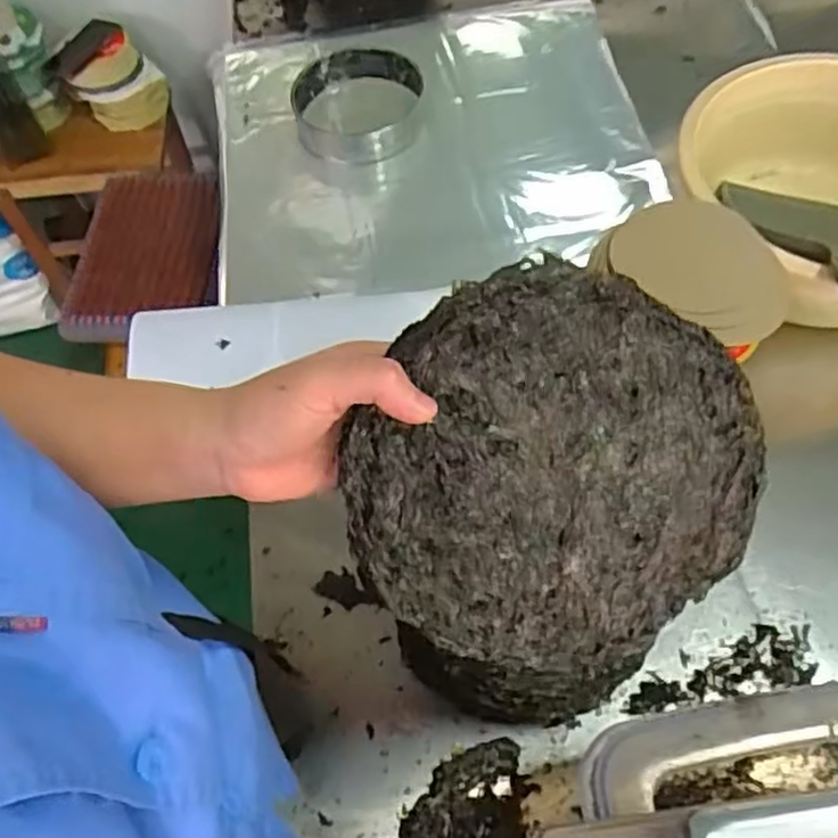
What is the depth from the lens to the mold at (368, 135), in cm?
107.1
